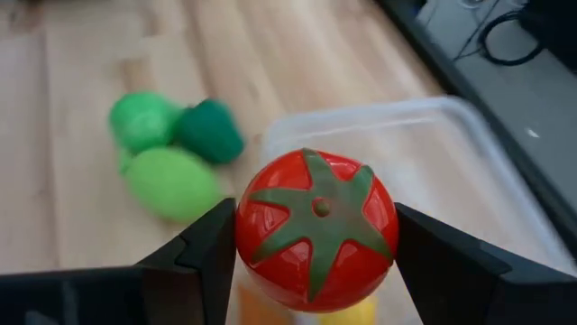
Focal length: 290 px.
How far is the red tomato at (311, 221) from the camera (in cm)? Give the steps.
True span ≈ 5.0 cm
Opposite edges: (268, 165), (368, 294)
Span in the image = √((368 − 268)² + (294 − 165)²) = 163 px
Depth = focal length × true span ÷ span in the image = 290 × 5.0 ÷ 163 = 8.9 cm
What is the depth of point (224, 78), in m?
0.302
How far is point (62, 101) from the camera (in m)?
0.269
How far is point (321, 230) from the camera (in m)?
0.083
